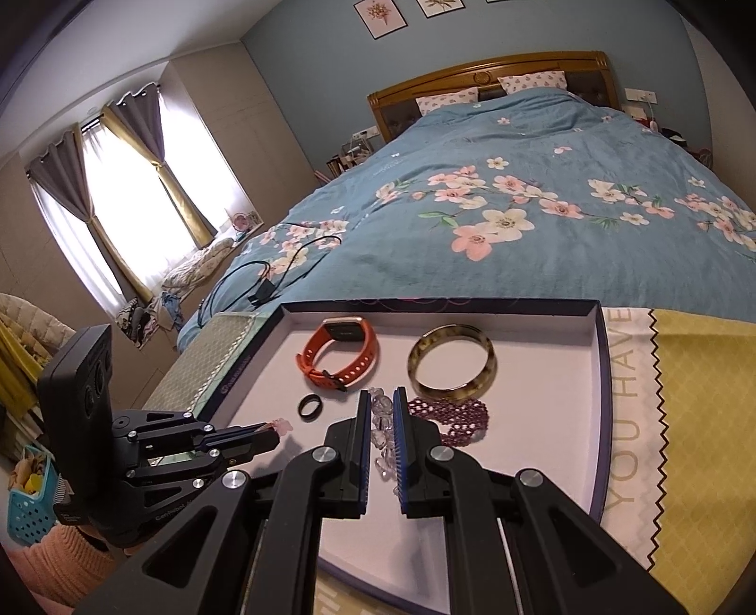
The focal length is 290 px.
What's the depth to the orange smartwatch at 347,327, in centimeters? Depth: 24.3 centimetres.
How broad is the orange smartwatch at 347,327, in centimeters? Around 6.6 centimetres, I'd say.
